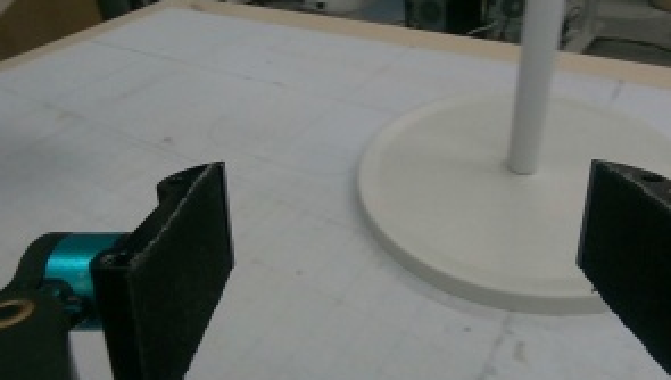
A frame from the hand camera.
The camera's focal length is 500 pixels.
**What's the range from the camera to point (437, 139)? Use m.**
about 0.344 m

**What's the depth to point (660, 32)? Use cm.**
about 205.4 cm

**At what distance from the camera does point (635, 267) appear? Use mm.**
about 84 mm

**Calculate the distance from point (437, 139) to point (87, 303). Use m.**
about 0.296 m

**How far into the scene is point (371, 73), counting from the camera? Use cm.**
about 46.6 cm

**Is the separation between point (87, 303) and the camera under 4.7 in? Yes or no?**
yes

